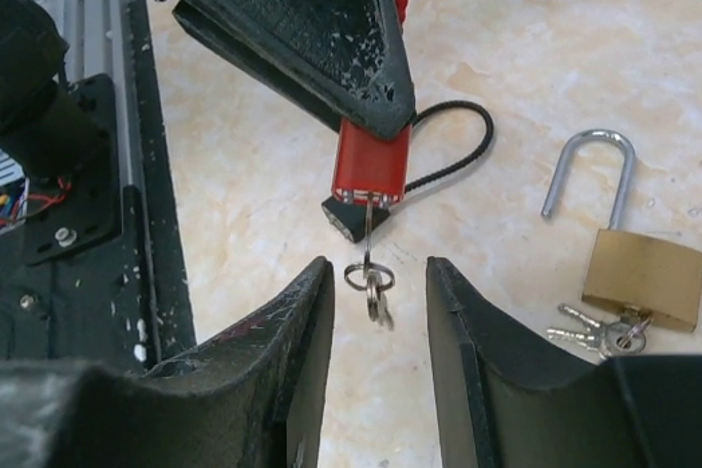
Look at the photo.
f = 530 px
> Operator check: the small silver key near (608, 338) left or right of TCP? Format: JSON
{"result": "right"}
> In the direction the gripper is pointing, how far off is the brass padlock near (642, 275)? (Unit: cm) Format: JSON
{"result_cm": 6.7}
> Tell me the along-axis distance from the gripper's tips to the small silver key near (608, 338). (Unit: cm) Format: JSON
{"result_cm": 3.8}
